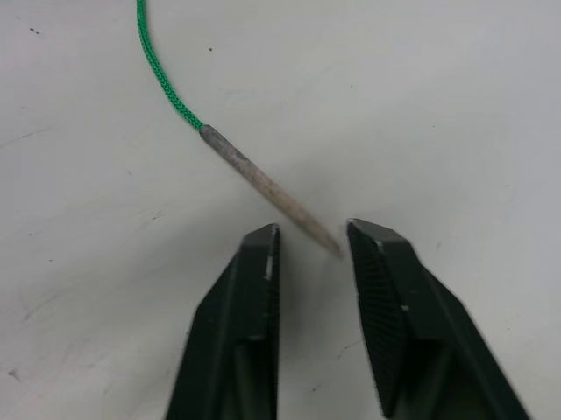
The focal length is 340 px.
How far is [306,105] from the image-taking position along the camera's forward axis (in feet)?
0.360

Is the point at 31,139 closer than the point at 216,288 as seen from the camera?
No

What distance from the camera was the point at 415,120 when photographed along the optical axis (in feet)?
0.391

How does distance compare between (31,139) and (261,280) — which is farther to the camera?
(31,139)

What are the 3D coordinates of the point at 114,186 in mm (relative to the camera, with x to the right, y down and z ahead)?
(-47, -6, 97)

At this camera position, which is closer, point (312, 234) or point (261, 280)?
point (261, 280)

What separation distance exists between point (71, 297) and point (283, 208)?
63 millimetres

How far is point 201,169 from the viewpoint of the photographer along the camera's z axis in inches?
3.97

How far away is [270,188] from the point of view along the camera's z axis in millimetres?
102

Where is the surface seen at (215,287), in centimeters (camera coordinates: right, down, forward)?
(-1.3, 1.6, 7.0)

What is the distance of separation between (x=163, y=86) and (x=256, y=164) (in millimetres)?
36

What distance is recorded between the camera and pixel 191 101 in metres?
0.102

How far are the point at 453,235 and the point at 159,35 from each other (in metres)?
0.113

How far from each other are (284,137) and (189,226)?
3.9cm

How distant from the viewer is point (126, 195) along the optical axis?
0.319 feet

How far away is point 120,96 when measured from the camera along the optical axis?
0.101 meters

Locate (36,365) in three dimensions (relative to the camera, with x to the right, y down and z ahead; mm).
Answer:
(-63, 41, 88)

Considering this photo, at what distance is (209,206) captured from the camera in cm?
10.0

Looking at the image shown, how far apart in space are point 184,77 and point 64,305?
7.3 centimetres

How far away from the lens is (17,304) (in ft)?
0.293

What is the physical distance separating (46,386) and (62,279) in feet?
0.089
